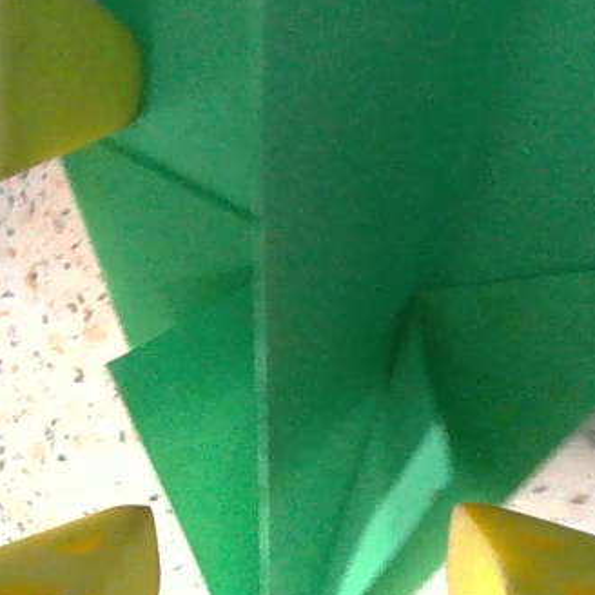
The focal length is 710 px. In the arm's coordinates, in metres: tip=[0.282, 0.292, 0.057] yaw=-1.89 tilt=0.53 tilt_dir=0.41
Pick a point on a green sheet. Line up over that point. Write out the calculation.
Green sheet: pixel (423, 187)
Spot straight below the gripper: (373, 457)
Error right in the picture ≈ 0.010 m
Error up in the picture ≈ 0.047 m
Picture right, in the arm's axes = (cos(yaw), sin(yaw)) = (cos(-1.89), sin(-1.89)) = (-0.314, -0.949)
Picture up, in the arm's axes = (-sin(yaw), cos(yaw)) = (0.949, -0.314)
Move = error right × picture right + error up × picture up = 0.010 × (-0.314, -0.949) + 0.047 × (0.949, -0.314) = (0.041, -0.024) m
Target = tip + move = (0.282, 0.292) + (0.041, -0.024) = (0.323, 0.268) m
Length of the move = √(0.041² + (-0.024)²) = 0.048 m
Lined up already (within 0.02 m)? 0.048 ≥ 0.02, so no
